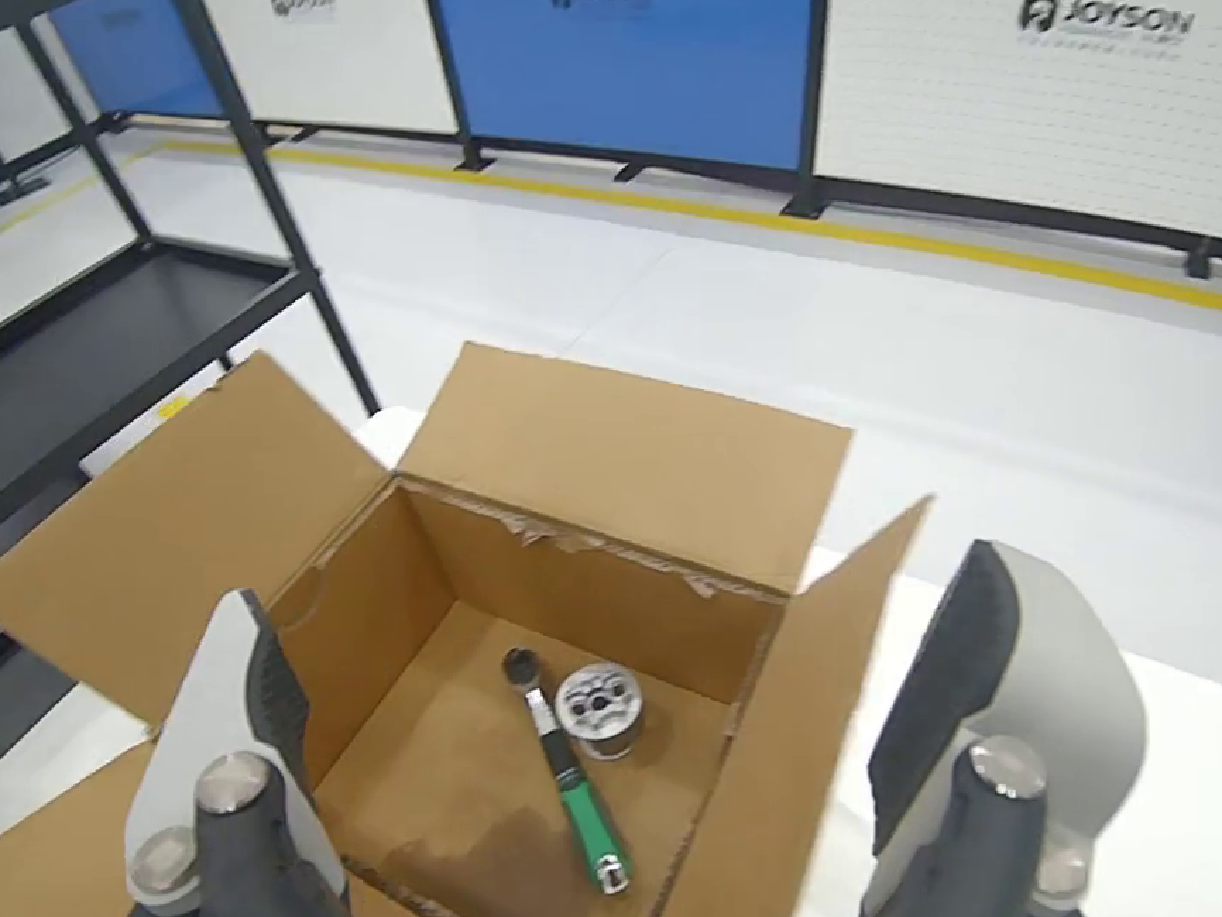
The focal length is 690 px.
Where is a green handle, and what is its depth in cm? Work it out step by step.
Location: (577, 783)
Edges: (572, 788), (621, 890)
Apparent size = √((621 - 572)² + (890 - 788)²) = 113 px
Real size ≈ 7.0 cm
Depth = focal length · real size / apparent size = 690 · 7.0 / 113 = 42.7 cm
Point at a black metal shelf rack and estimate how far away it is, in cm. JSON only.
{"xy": [33, 336], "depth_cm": 80.4}
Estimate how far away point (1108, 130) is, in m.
1.75
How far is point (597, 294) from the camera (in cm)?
203.1
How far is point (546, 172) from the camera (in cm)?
263.3
